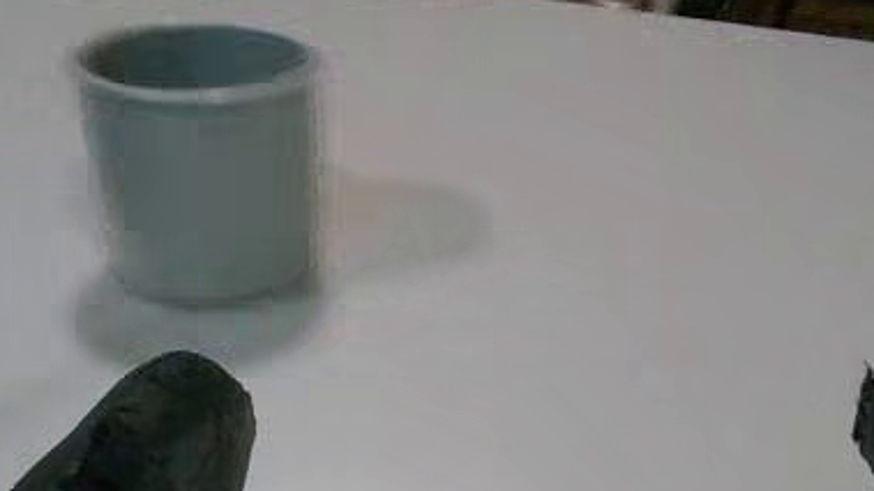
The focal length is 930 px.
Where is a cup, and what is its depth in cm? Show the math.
Position in the image: (201, 160)
Edge pixels: (95, 170), (318, 159)
Size in pixels = √((318 − 95)² + (170 − 159)²) = 223 px
True size ≈ 7.1 cm
Depth = focal length × true size / size in pixels = 930 × 7.1 / 223 = 29.6 cm
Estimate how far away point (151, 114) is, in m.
0.268
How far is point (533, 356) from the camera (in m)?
0.304
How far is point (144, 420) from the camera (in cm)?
8.1
